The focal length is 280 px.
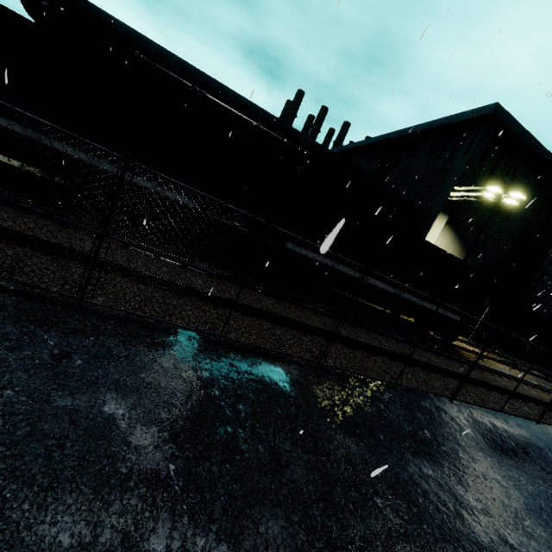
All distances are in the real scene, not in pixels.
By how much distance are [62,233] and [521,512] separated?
990 centimetres

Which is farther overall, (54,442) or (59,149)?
(59,149)

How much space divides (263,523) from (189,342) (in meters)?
2.54

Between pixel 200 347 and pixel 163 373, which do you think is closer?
pixel 163 373

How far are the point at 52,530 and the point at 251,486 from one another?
1542mm

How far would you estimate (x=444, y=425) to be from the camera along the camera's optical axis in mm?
5996

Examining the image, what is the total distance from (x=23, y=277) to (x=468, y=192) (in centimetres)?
2635

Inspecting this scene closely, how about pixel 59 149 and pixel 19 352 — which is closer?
pixel 19 352

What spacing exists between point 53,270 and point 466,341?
71.9 feet

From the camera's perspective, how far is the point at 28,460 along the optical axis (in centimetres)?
203

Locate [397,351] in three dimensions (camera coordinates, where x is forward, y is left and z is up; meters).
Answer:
(8.82, -3.87, -2.41)

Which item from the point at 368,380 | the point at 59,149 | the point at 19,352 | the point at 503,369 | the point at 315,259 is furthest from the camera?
the point at 503,369

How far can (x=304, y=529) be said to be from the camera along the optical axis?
2678 millimetres

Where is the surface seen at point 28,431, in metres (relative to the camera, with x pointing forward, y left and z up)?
(2.15, 1.93, -1.21)

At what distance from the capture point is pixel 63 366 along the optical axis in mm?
2867

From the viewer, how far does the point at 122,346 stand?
3.57 metres

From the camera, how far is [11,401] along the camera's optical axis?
230cm

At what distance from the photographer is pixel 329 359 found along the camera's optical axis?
5484 millimetres

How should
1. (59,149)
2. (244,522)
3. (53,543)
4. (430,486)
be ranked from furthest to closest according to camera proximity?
1. (59,149)
2. (430,486)
3. (244,522)
4. (53,543)

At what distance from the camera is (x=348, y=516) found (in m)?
3.02

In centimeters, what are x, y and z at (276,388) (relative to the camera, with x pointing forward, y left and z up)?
(417, -1, -170)

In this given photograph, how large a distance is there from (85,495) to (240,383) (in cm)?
207

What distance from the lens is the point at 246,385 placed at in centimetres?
390
